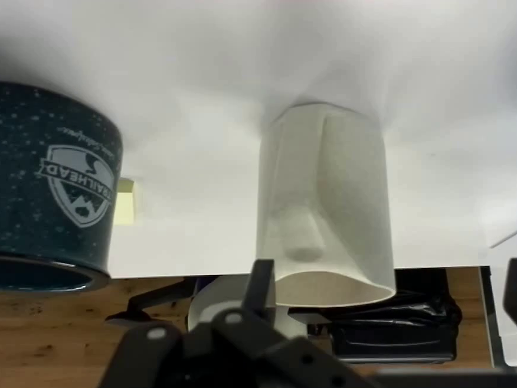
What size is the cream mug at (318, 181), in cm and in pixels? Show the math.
True size ≈ 12.8 cm
Endpoints: (312, 102), (328, 306)
Size in the image = sqrt((328 - 312)^2 + (306 - 102)^2) = 205 px
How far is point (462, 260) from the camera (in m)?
0.58
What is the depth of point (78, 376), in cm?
212.0
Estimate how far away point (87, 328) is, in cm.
220.7
